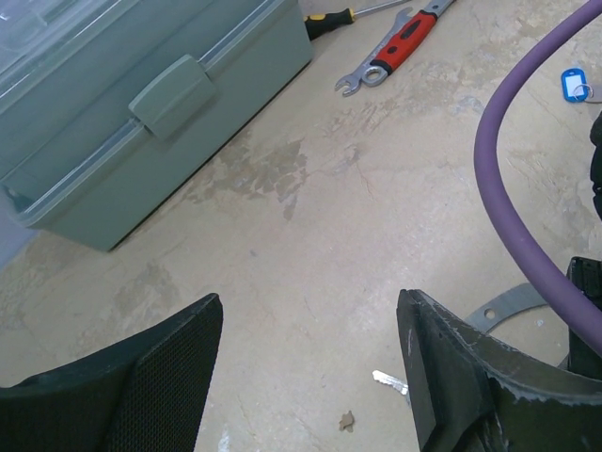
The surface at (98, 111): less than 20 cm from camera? no
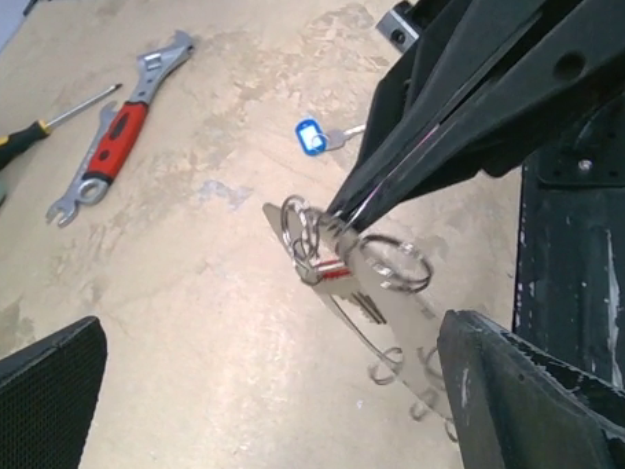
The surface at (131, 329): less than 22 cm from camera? no
